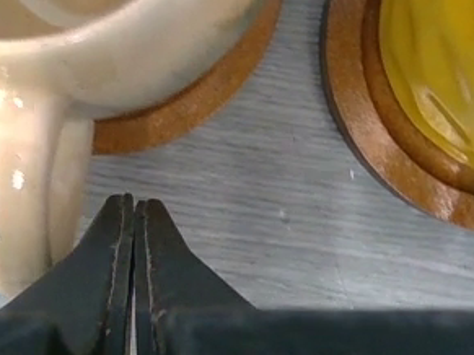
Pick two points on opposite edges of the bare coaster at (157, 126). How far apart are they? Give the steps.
Physical span: about 6.3 cm
Edge pixels: (111, 154), (277, 17)
Span in the image = sqrt((277 - 111)^2 + (154 - 17)^2) = 215 px
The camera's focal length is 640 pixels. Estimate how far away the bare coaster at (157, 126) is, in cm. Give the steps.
Depth = focal length * physical span / span in the image = 640 * 6.3 / 215 = 18.8 cm
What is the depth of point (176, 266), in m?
0.100
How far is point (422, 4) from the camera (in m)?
0.135
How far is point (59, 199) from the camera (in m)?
0.123
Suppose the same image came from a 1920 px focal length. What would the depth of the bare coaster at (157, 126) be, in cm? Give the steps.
Depth = focal length * physical span / span in the image = 1920 * 6.3 / 215 = 56.3 cm
